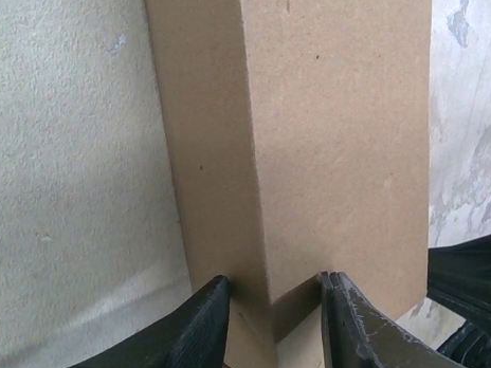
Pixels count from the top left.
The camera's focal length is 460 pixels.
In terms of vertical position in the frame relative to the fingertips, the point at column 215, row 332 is further down.
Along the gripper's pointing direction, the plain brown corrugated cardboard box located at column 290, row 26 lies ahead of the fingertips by 1.3 inches.
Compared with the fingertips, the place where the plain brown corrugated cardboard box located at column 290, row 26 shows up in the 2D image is higher.
